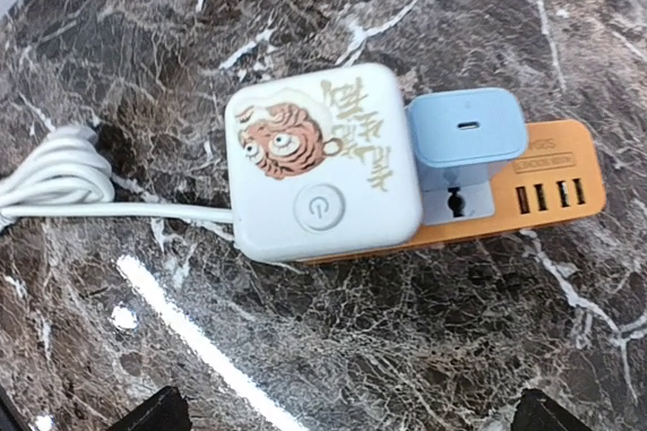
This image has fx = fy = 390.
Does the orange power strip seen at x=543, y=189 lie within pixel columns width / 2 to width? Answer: Yes
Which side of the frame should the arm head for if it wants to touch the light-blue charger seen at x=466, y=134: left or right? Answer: Right
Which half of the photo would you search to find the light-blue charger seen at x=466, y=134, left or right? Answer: Right
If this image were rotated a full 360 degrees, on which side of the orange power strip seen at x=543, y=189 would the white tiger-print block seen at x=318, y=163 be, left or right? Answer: Left
